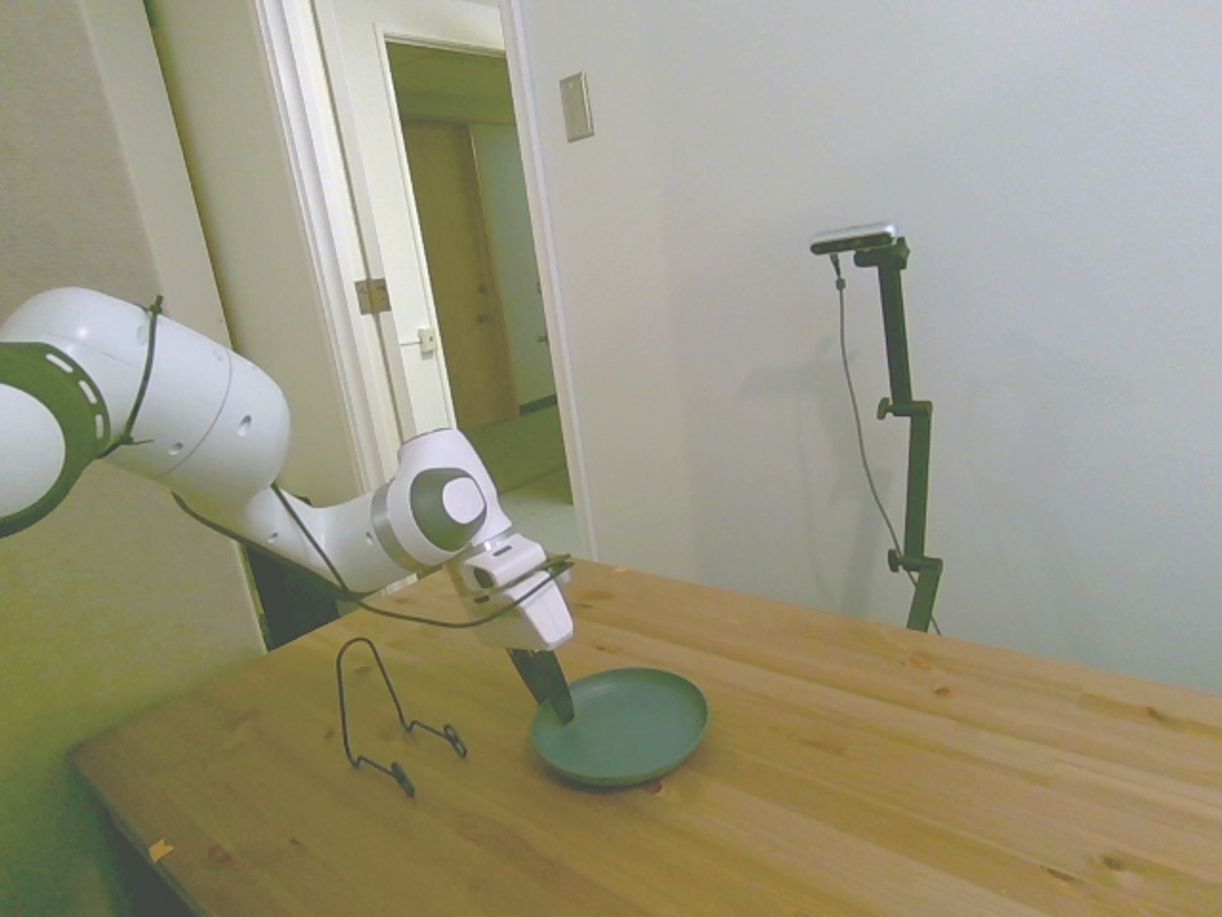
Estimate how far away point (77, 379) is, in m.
0.428
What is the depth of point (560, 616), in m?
0.765
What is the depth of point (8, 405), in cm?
37.2
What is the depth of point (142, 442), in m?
0.492
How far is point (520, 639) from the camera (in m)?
0.805
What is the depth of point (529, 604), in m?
0.754
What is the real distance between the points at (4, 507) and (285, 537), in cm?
31.6
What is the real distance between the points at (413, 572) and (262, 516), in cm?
15.1
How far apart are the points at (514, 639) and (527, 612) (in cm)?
8.3
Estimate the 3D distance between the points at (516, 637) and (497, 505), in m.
0.144
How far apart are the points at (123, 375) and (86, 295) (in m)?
0.056
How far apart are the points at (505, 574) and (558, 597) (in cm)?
6.0
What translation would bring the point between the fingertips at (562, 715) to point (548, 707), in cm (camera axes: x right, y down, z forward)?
-1.6, -0.4, 1.3
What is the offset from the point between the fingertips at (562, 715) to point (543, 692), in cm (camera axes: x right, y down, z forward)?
-2.3, -2.2, 1.3
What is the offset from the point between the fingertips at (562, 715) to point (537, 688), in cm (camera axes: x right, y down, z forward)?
-2.9, -2.7, 1.1
